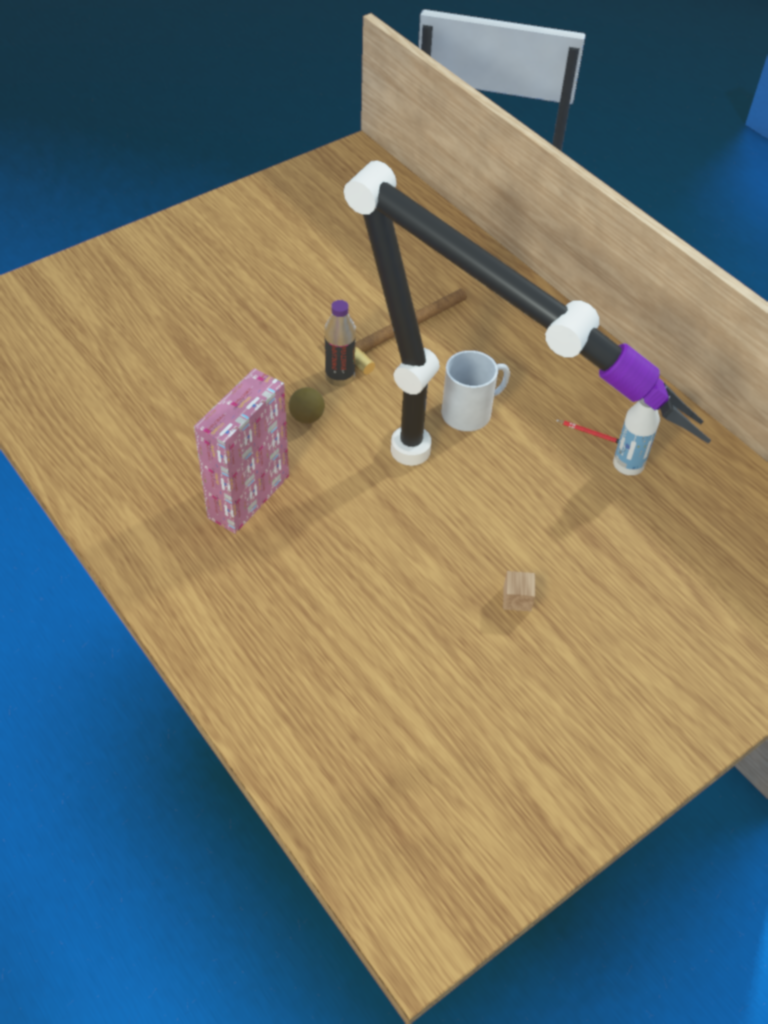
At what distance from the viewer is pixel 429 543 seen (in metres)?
1.86

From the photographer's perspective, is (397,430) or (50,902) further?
(50,902)

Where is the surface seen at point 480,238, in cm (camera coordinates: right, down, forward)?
(20.1, -56.9, 234.8)

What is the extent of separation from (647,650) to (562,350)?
0.52 metres

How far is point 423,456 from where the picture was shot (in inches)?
76.69

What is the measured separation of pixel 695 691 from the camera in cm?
170.2

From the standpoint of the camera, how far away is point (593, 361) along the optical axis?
152.4 cm

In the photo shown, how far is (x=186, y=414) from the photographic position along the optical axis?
201.8cm

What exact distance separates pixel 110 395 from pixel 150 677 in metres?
0.85

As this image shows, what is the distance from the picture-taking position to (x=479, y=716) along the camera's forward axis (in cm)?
166.5

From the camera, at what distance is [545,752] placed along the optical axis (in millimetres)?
1633

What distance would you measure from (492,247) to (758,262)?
65.27 inches

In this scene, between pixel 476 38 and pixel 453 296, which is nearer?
pixel 453 296

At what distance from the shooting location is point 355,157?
2.51m

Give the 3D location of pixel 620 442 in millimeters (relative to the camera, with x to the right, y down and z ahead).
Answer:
(404, -119, 1930)

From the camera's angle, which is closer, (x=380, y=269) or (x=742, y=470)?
(x=380, y=269)

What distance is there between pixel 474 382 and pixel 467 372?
0.03 meters
